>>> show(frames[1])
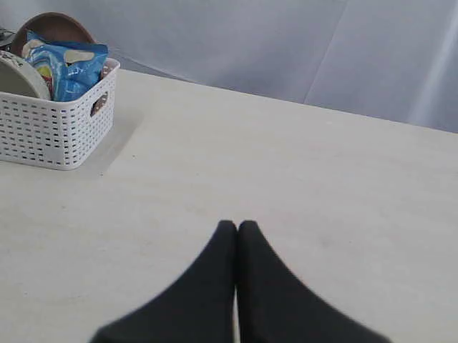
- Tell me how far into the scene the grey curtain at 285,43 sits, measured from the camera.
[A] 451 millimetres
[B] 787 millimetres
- B
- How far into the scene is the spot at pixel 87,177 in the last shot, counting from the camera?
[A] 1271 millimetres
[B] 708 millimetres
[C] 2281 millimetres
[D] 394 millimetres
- D
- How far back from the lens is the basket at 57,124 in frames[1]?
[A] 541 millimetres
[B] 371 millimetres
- B
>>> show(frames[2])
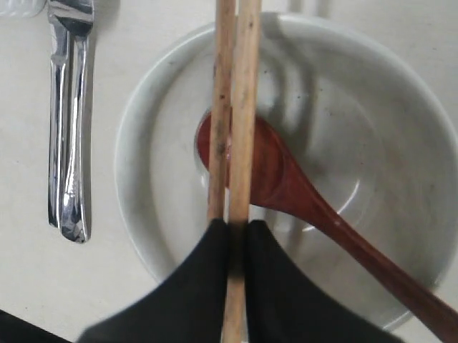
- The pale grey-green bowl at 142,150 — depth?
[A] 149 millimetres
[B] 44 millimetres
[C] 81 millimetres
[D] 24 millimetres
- A
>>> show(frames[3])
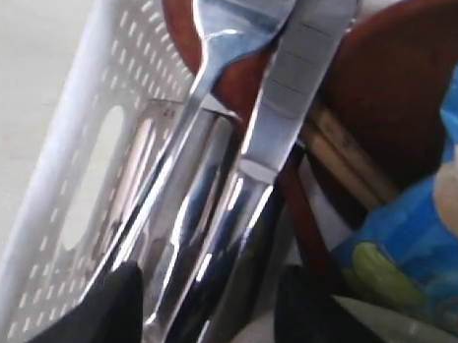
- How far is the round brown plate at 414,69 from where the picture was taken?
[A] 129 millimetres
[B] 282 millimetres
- A
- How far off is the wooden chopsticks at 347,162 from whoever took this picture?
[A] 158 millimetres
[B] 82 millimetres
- A
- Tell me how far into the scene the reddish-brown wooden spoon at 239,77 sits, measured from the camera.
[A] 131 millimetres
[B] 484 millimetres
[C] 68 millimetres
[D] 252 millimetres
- A
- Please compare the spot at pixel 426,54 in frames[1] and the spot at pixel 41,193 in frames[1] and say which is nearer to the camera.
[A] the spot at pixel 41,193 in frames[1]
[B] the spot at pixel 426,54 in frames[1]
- A
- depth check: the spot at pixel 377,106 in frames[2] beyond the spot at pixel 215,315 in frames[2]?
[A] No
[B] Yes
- B
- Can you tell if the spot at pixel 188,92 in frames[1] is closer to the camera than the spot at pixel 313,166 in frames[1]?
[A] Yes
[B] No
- B
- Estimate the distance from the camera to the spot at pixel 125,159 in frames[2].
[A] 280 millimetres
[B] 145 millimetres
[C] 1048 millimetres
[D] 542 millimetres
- B
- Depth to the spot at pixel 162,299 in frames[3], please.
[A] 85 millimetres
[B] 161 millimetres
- B
